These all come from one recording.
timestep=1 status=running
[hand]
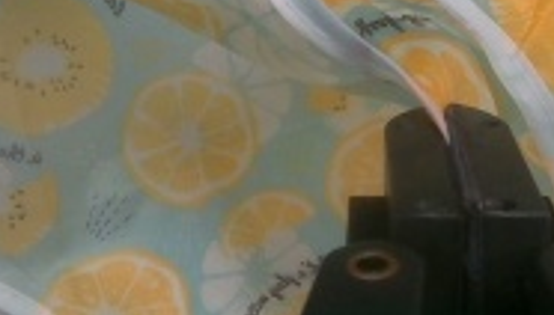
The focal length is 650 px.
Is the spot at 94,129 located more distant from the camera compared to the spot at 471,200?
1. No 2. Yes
2
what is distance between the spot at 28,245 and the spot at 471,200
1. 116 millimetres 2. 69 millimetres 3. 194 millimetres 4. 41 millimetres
3
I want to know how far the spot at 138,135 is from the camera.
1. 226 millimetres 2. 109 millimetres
1
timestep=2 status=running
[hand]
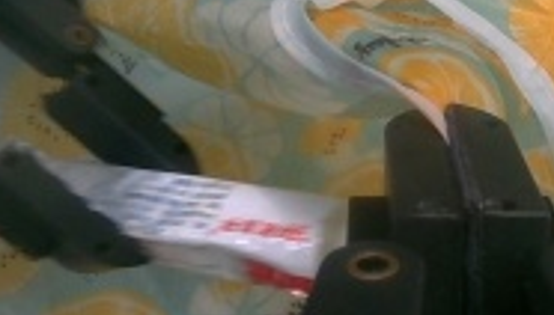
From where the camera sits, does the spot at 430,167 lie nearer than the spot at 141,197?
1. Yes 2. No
1
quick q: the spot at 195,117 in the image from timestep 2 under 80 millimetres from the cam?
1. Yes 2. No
2
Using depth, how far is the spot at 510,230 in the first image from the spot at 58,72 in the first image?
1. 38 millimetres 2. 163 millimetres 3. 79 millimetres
2
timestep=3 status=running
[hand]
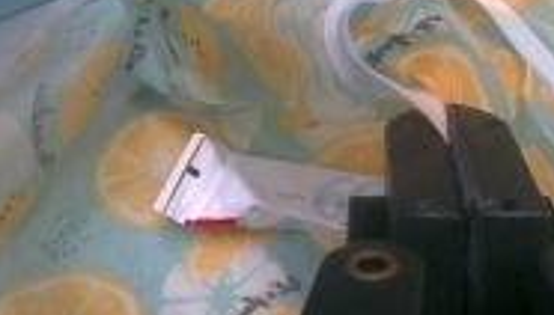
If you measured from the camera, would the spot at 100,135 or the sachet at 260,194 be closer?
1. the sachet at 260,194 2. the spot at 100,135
1
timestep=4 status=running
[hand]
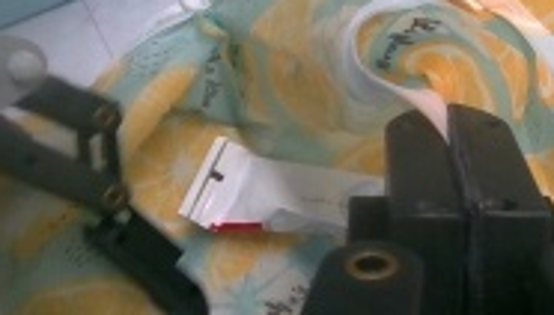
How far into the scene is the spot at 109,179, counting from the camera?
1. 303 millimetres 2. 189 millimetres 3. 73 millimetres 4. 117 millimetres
2
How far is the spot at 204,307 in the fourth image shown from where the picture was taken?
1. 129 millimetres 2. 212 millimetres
2
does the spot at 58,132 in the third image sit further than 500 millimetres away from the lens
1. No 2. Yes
1
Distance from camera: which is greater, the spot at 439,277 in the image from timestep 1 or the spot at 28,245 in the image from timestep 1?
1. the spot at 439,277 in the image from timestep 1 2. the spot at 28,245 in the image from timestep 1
2
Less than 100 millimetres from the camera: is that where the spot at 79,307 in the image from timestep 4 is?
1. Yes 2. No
2
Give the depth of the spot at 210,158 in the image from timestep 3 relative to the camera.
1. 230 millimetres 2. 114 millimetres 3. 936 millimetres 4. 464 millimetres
1
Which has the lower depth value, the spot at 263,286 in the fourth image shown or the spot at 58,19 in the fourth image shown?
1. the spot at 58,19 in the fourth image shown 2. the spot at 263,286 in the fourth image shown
2
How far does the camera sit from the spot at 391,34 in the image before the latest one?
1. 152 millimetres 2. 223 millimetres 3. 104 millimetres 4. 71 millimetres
1
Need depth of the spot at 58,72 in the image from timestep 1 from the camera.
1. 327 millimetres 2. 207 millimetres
2
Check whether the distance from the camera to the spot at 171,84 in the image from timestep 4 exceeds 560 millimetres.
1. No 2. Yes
1
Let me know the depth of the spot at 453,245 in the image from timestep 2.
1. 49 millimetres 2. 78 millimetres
2
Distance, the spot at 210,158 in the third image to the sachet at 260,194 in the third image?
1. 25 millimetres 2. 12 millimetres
1
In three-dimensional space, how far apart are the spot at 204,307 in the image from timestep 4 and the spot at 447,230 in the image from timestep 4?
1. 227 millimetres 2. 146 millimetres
2
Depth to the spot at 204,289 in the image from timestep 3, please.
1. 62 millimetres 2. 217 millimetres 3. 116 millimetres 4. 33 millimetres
2
